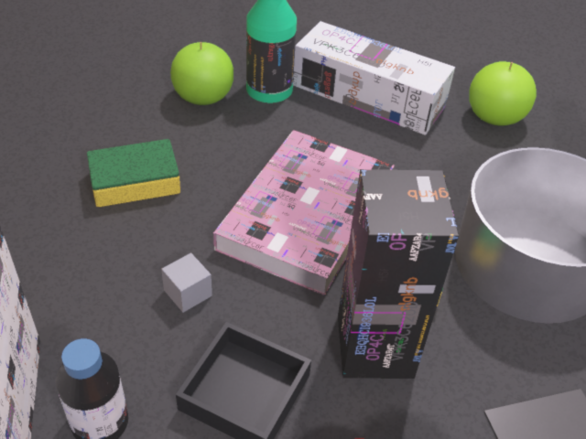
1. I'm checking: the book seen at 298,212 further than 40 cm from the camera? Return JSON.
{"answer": true}
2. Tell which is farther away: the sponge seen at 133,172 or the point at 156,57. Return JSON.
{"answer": "point at 156,57"}
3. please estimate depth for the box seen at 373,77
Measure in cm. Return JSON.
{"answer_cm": 96.8}
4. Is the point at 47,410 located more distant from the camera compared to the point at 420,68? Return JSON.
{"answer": false}
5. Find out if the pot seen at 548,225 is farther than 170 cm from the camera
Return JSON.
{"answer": false}
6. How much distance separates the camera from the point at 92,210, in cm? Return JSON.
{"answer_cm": 86.4}
